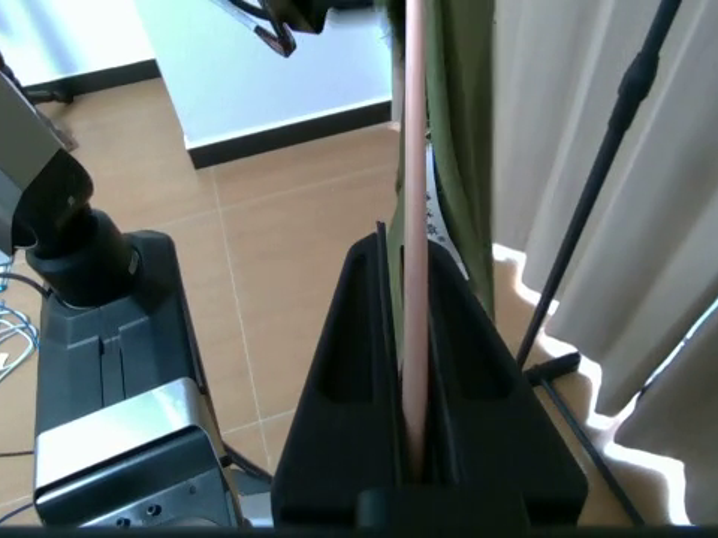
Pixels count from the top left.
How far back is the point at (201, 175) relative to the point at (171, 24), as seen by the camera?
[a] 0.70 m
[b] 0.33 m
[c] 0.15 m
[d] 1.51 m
b

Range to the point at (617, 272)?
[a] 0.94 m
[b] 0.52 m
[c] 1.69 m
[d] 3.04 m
a

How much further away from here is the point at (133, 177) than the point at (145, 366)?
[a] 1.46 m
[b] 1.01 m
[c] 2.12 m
a

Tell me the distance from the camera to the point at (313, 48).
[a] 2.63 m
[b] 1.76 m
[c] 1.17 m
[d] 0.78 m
b

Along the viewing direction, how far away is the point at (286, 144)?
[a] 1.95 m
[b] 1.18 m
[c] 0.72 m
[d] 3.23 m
a

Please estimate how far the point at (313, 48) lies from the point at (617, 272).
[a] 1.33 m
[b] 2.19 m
a

